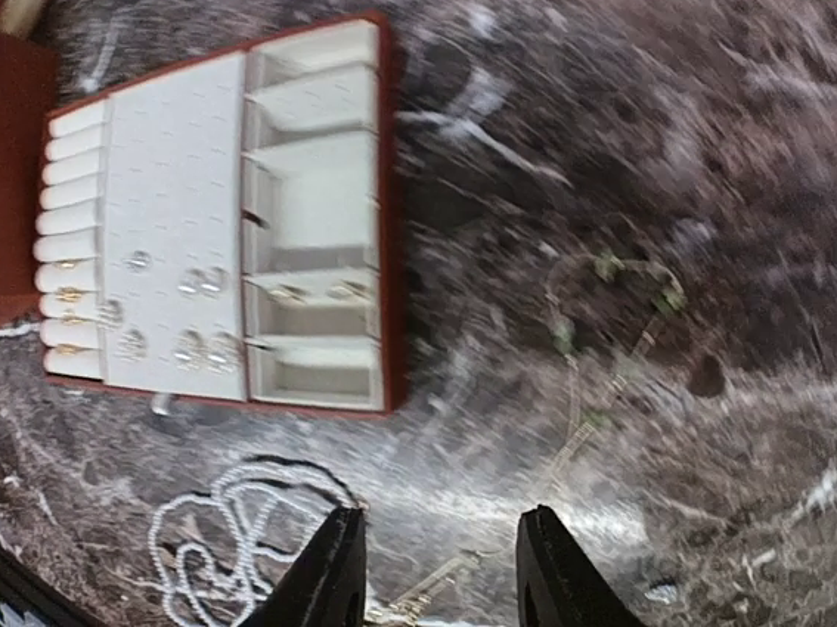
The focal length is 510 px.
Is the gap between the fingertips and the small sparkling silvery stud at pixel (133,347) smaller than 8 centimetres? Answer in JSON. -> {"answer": false}
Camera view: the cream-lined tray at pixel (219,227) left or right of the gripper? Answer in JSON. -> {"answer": "left"}
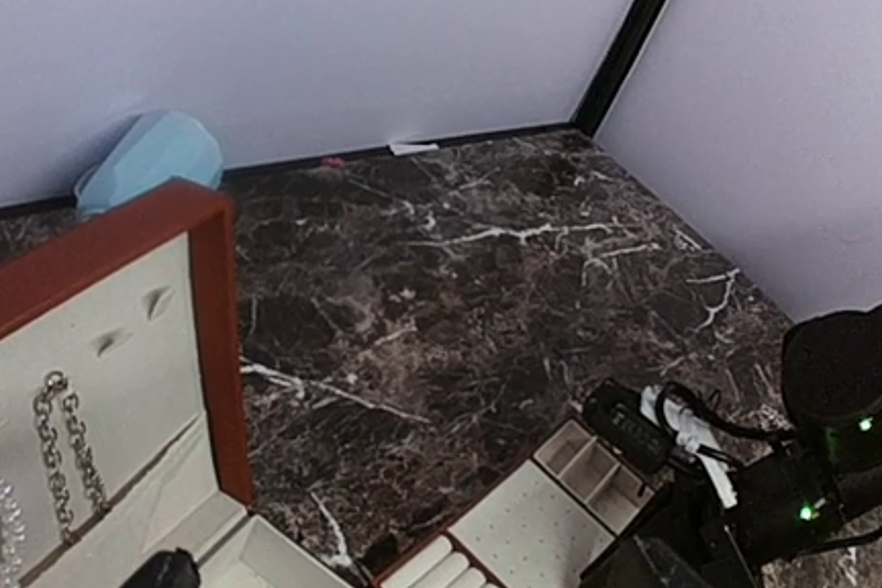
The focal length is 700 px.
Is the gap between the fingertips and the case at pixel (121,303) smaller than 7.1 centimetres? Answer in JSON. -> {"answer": false}
